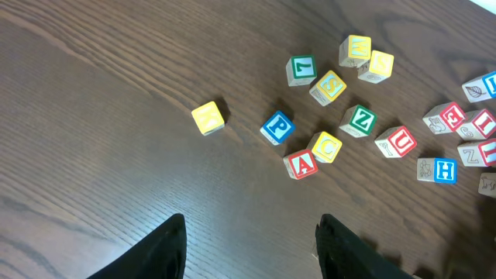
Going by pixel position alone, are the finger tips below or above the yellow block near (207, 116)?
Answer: Below
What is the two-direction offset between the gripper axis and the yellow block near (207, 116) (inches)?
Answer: left by 2.0 / down by 1.4
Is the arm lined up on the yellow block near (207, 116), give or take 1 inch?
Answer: No
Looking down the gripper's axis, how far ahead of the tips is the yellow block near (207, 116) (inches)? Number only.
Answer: 8.4
